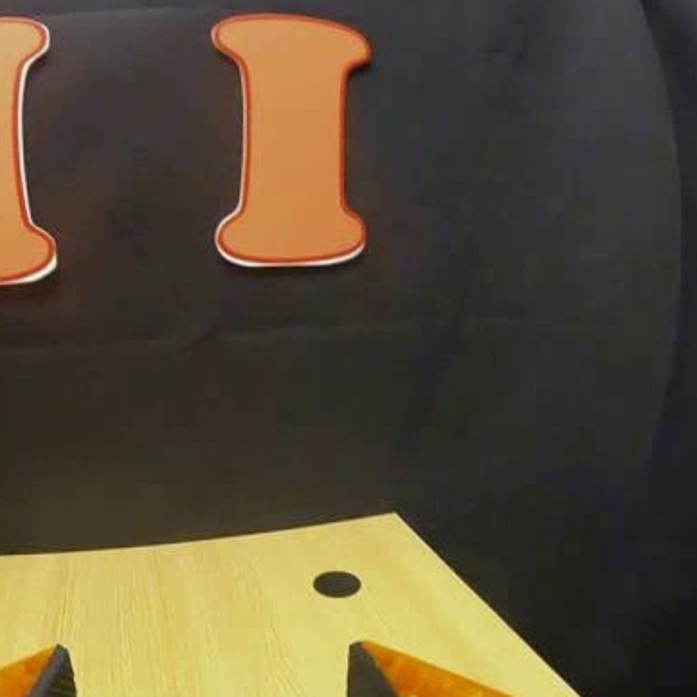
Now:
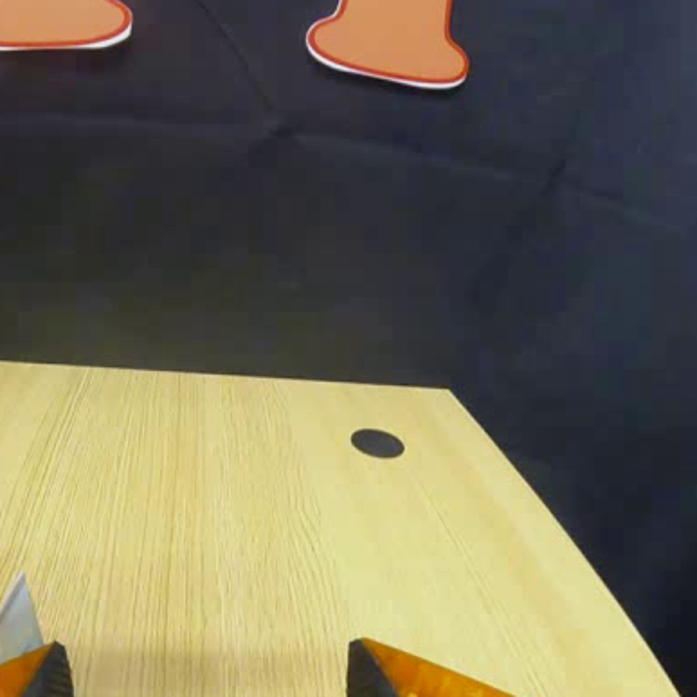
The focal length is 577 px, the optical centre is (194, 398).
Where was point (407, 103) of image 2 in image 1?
[316, 281]
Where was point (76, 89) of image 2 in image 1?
[14, 317]
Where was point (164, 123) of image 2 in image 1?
[100, 338]
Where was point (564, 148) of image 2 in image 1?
[463, 283]
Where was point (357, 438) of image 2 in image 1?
[319, 583]
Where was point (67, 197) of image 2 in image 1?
[26, 412]
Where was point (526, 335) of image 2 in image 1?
[456, 454]
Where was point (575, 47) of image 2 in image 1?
[463, 181]
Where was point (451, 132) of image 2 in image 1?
[359, 296]
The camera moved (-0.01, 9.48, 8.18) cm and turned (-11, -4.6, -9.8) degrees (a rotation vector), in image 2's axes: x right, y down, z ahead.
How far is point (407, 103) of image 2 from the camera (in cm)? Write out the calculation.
Match in image 1: (316, 281)
Lens distortion: too large to triangulate
Estimated depth ≈ 44.6 cm
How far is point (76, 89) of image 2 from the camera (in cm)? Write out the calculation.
Match in image 1: (14, 317)
Lens distortion: too large to triangulate
Estimated depth ≈ 44.3 cm
